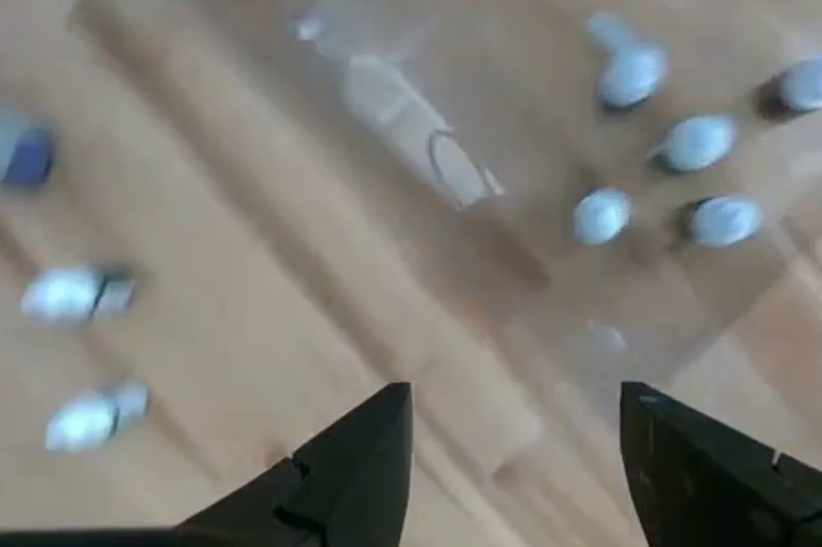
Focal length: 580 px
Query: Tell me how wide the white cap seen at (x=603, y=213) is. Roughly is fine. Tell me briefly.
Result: roughly 2 cm
